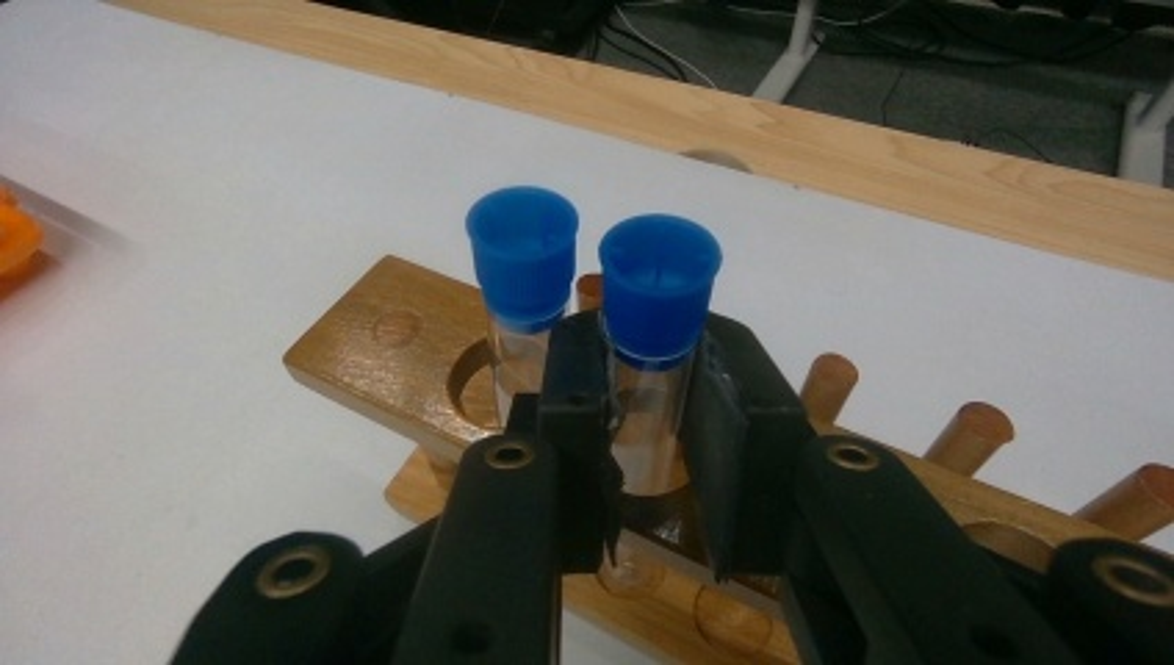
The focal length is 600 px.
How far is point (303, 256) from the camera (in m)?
0.268
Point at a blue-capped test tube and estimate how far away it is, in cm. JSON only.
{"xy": [657, 250], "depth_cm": 7.5}
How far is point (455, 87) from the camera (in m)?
0.392
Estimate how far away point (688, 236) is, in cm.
7.4
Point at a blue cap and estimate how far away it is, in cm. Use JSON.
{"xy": [524, 220], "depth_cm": 7.5}
